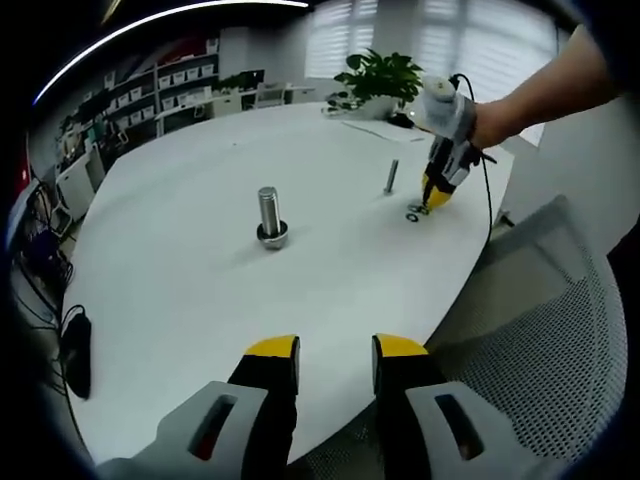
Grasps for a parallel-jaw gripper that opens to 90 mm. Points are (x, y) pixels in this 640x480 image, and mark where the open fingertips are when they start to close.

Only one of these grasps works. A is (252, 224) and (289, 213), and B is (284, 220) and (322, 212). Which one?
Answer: A

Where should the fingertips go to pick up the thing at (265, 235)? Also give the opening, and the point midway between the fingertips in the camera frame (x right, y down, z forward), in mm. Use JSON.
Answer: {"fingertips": [[257, 223], [281, 207]], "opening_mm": 37, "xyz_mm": [-67, -30, 218]}

